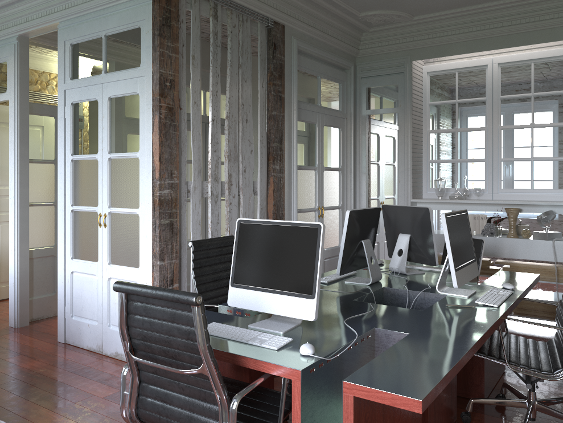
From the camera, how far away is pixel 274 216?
4374 mm

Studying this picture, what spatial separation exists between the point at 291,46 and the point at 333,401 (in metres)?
3.34

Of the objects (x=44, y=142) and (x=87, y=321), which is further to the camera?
(x=44, y=142)

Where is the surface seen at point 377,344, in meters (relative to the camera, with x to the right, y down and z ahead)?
(0.43, 0.60, 2.32)

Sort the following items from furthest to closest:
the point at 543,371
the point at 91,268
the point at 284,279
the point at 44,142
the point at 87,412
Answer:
the point at 44,142 > the point at 91,268 > the point at 87,412 > the point at 543,371 > the point at 284,279

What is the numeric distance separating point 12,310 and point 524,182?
5.14 m

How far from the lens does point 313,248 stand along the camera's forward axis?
2197mm

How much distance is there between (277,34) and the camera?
431cm

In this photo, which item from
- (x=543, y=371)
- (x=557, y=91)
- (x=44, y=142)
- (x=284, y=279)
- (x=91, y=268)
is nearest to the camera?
(x=284, y=279)

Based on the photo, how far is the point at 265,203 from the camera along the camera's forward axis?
433 cm

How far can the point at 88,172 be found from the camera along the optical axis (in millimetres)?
4184

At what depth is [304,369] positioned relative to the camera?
1.83 m

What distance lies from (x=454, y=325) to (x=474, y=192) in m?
3.13

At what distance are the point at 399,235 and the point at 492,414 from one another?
127 centimetres

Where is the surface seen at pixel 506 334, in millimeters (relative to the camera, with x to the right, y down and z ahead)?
(1383, 750, 3135)

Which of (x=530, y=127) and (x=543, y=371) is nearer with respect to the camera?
(x=543, y=371)

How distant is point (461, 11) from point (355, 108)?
58.3 inches

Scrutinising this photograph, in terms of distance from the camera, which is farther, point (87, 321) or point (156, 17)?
point (87, 321)

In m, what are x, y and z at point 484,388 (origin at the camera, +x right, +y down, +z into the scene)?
(1.28, 1.11, 3.24)

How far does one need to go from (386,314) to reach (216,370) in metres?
1.08

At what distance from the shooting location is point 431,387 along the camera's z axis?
5.44 ft

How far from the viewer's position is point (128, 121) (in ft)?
12.7

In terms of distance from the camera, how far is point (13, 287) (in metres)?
4.87
